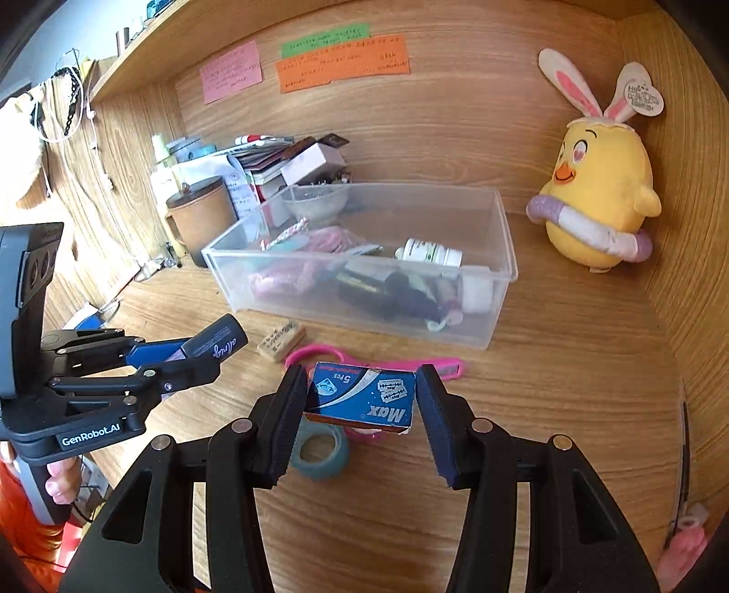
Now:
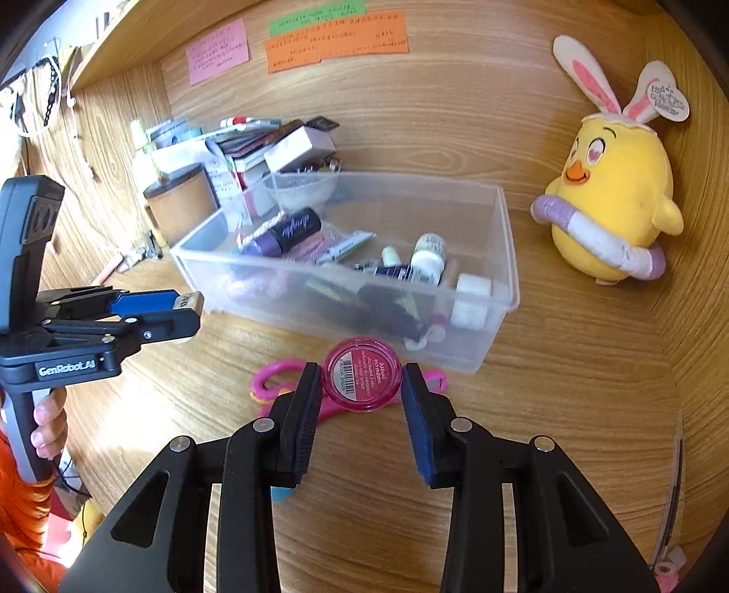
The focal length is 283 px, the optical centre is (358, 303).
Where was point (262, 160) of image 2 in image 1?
[279, 174]
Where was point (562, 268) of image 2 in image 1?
[558, 261]
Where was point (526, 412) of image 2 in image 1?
[534, 381]
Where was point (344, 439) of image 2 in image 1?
hidden
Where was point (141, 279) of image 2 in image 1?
[161, 286]
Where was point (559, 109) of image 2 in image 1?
[547, 117]
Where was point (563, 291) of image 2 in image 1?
[560, 280]
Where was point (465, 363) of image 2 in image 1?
[476, 341]
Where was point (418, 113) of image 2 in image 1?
[420, 128]
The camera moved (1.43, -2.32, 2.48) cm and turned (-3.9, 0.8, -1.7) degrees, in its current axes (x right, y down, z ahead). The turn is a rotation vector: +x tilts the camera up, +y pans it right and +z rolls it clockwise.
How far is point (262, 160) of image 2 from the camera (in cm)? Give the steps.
In image 1: (279, 174)
Lens distortion: too large to triangulate
Estimated depth ~ 33.8 cm
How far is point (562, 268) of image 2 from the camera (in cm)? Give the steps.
In image 1: (558, 261)
Lens distortion: too large to triangulate
Estimated depth ~ 24.3 cm
